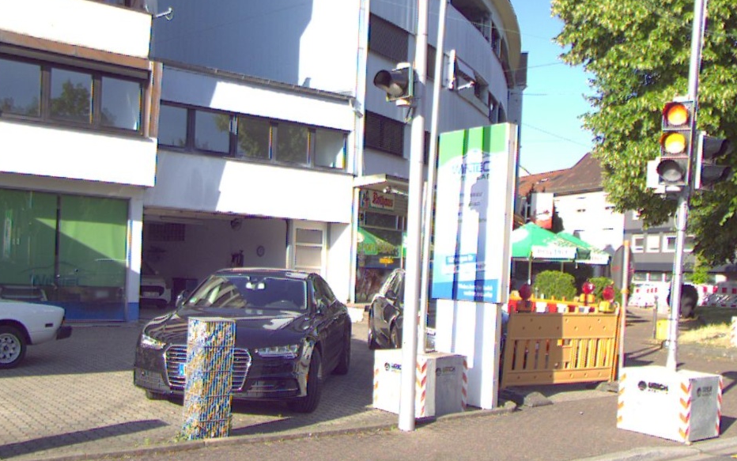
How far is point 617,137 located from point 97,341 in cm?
1194

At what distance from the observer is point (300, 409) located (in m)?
7.88

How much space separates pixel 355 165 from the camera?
21860mm

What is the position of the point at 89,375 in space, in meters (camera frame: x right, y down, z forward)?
(-3.39, 1.69, 9.05)

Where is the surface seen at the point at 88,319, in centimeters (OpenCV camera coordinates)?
(-614, 185, 1637)

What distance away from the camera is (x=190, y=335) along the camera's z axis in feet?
20.6

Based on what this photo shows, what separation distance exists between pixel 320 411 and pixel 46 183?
1117cm

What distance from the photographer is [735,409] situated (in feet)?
32.1

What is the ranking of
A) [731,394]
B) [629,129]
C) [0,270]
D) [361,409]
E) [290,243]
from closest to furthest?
[361,409]
[731,394]
[0,270]
[629,129]
[290,243]

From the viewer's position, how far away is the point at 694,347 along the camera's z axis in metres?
16.3

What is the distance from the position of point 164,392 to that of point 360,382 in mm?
2729

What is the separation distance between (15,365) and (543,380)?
7.18m

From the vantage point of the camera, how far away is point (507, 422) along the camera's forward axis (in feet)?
25.5

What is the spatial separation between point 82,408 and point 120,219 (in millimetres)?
11098

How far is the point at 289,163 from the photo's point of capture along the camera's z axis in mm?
20599

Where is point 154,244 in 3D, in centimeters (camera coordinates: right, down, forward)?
(-742, 46, 2625)

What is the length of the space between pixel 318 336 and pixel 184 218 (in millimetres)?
17854

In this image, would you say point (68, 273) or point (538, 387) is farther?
point (68, 273)

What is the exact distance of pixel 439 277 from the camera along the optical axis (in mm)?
9273

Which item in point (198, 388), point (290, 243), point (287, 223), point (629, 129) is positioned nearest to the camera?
point (198, 388)

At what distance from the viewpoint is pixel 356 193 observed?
22040mm

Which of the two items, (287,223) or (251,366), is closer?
(251,366)
